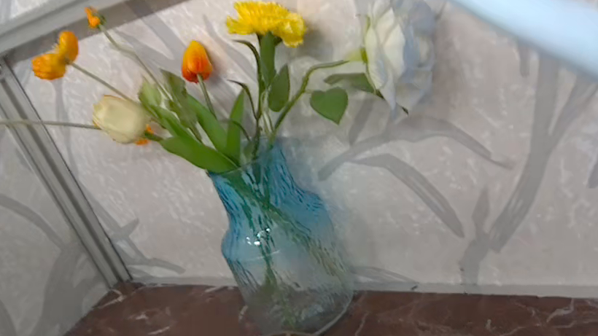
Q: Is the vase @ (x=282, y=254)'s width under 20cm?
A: yes
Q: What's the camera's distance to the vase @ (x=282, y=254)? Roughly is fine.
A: 52cm, roughly.
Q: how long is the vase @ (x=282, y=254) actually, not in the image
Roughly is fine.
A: I'd say 19cm.
